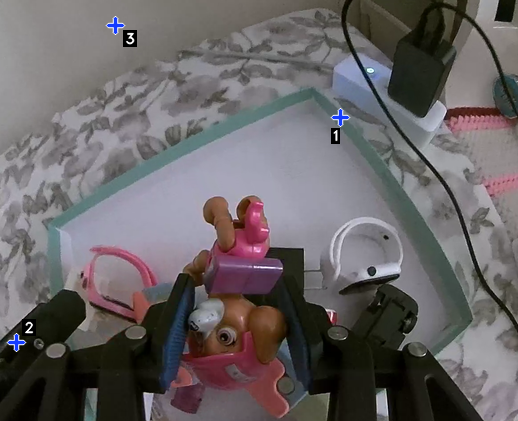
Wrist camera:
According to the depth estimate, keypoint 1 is 219mm from the camera.
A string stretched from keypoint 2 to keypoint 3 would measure 448mm.
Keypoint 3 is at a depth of 316mm.
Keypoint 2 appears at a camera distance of 65mm.
